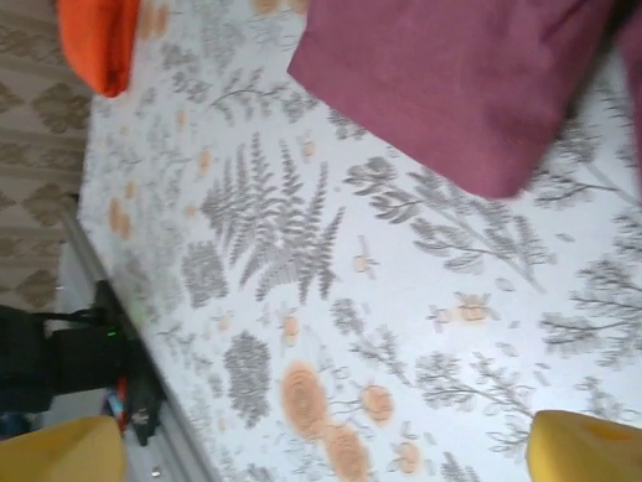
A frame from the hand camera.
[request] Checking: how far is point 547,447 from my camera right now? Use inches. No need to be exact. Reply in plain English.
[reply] About 3 inches from the camera.
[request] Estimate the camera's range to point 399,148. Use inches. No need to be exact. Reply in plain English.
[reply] 8 inches from the camera.
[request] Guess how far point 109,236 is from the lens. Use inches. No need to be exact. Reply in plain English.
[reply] Estimated at 21 inches.
